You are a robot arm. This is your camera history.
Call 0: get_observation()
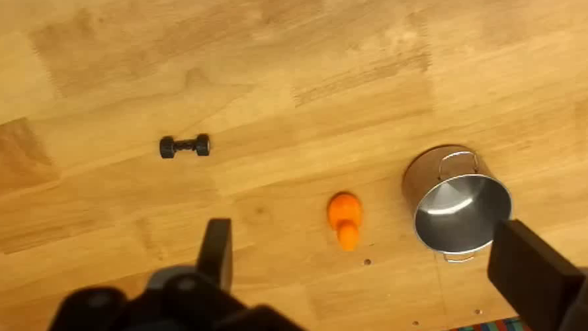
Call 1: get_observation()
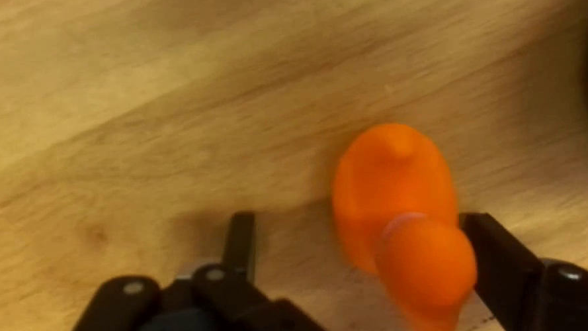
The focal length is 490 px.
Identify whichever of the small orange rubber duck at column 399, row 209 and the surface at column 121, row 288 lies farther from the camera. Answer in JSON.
{"answer": "small orange rubber duck at column 399, row 209"}

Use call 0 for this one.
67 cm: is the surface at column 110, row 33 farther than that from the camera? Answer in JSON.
{"answer": false}

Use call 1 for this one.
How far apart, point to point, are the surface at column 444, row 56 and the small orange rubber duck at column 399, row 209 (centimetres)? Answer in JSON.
{"answer_cm": 5}

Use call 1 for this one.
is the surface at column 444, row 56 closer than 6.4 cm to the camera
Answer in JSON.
{"answer": false}

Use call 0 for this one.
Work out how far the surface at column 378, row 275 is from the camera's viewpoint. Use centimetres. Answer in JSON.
{"answer_cm": 61}

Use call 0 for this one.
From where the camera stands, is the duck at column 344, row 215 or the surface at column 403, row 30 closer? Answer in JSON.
{"answer": "surface at column 403, row 30"}

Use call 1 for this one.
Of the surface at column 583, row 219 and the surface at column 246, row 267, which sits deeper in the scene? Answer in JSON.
{"answer": "surface at column 583, row 219"}

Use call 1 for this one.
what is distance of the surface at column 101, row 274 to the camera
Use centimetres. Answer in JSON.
{"answer_cm": 16}

